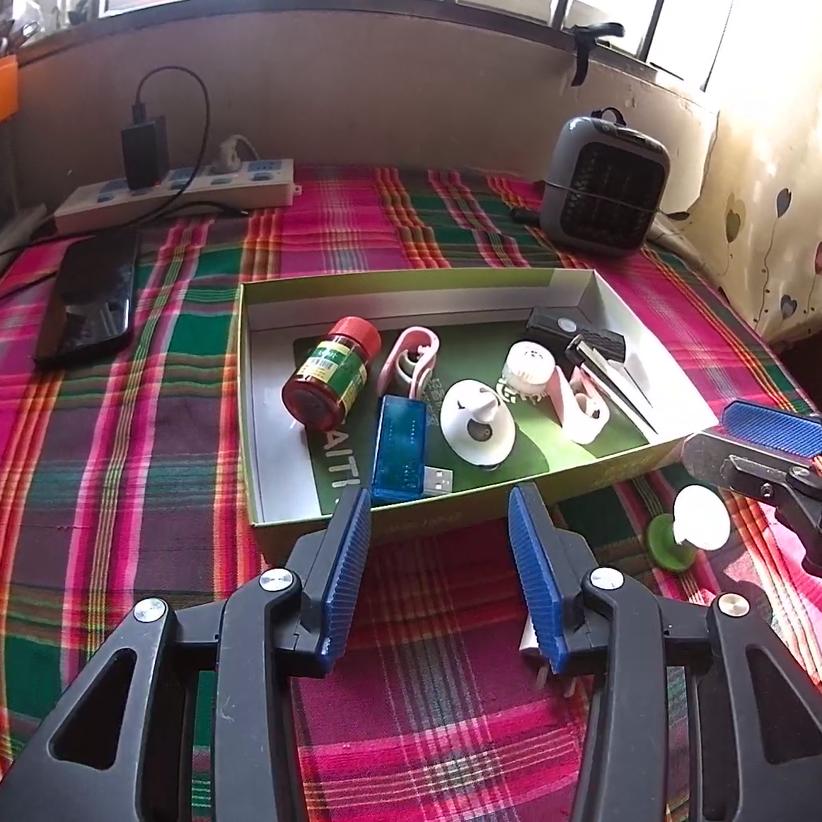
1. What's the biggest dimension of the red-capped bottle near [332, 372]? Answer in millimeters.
61
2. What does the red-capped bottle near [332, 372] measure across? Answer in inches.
1.1
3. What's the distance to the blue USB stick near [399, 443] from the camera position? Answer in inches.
7.4
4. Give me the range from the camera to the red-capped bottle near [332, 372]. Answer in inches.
7.4
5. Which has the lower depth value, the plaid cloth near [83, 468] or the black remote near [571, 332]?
plaid cloth
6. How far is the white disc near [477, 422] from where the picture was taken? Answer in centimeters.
19.6
